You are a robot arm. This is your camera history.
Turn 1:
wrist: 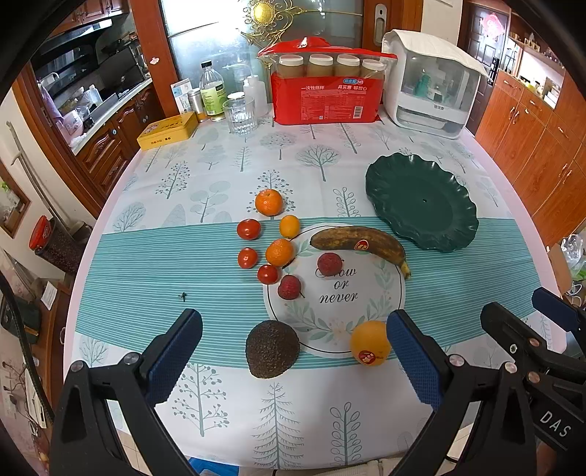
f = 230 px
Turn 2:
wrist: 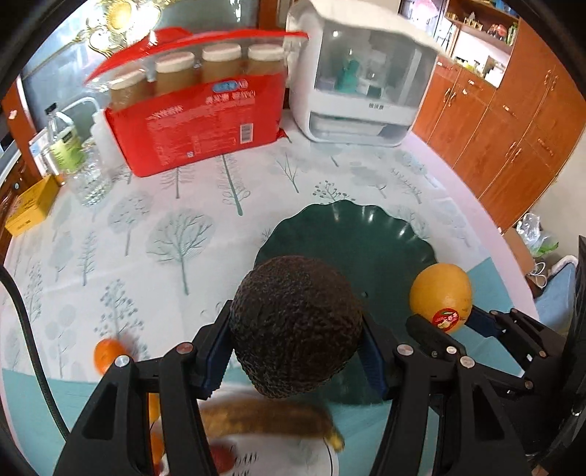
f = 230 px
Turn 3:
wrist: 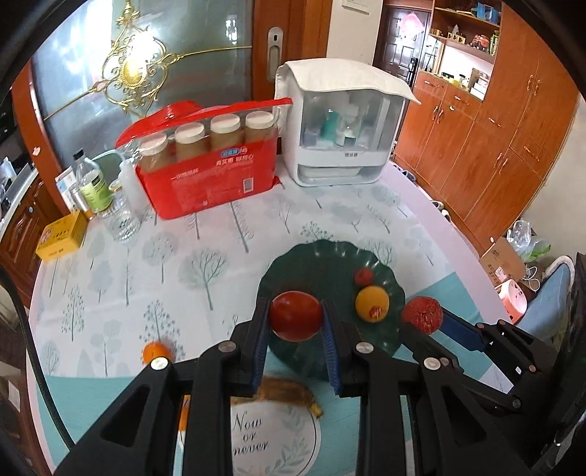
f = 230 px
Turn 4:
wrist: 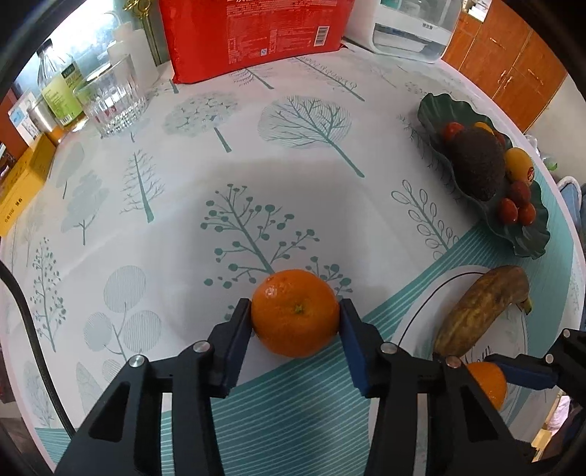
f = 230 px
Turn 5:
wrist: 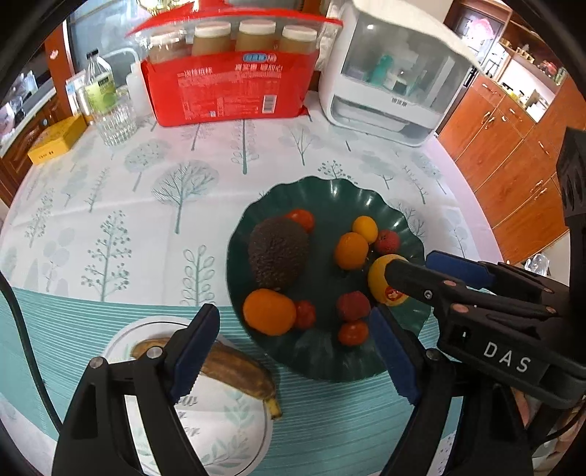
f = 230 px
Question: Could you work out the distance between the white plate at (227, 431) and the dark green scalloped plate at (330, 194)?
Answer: 11.9 inches

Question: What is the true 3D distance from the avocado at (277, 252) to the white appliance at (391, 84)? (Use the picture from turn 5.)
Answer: 14.5 inches

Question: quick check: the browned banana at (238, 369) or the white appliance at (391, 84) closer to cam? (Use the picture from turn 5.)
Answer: the browned banana

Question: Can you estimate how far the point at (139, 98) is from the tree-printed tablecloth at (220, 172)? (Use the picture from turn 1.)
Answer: 69.3 inches

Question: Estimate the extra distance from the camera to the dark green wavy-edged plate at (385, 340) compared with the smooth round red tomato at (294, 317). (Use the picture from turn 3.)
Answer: 7.8 inches

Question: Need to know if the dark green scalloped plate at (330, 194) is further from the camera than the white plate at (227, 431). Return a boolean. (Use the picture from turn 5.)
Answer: true

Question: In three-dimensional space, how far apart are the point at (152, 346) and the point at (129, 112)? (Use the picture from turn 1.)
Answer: 77.2 inches

